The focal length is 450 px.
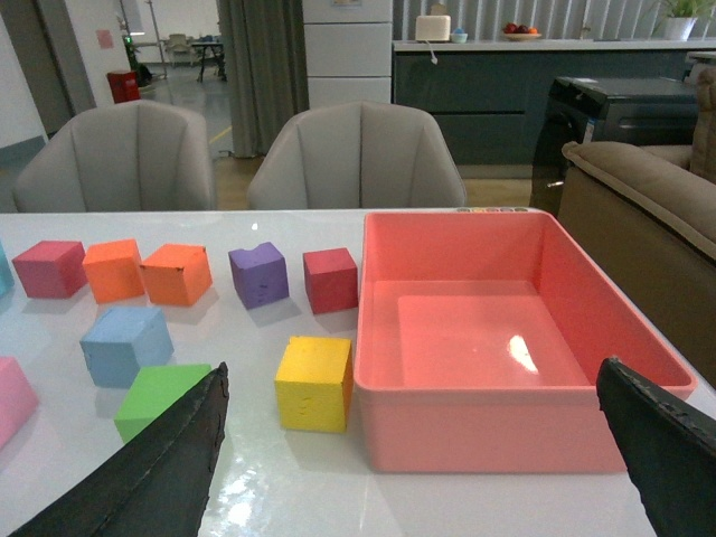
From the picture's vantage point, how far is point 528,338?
1.715 feet

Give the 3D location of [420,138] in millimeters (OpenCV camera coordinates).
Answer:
(141, -311, 1020)

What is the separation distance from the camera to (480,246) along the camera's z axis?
0.606 m

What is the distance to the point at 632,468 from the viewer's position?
88mm

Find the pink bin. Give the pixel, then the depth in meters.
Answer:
(492, 431), 0.335 meters

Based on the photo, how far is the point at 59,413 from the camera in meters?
0.436

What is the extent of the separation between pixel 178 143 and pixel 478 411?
979mm

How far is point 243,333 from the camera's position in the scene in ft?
1.791

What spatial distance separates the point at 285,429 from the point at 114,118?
1006mm

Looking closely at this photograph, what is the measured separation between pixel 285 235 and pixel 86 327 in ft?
1.127

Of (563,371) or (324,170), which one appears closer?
(563,371)

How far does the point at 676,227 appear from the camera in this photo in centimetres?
113.6

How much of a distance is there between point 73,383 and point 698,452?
0.546m

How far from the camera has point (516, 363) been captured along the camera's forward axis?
0.488 metres

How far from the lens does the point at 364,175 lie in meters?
1.077

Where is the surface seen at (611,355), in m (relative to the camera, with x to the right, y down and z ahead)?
(0.239, 0.077, 0.418)

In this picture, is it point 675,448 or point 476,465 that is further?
point 476,465
